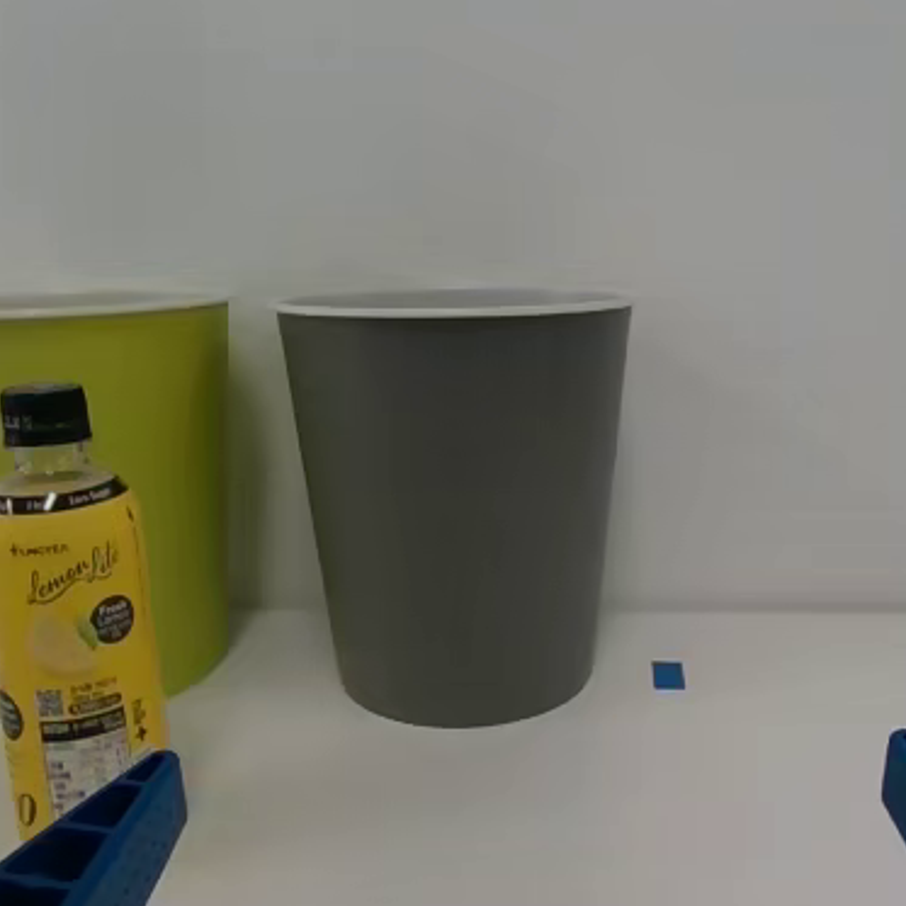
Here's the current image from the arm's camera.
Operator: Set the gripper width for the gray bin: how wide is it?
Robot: The span of the gray bin from edge to edge is 169 millimeters.
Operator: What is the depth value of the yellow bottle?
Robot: The estimated depth of the yellow bottle from the camera is 369 millimeters.
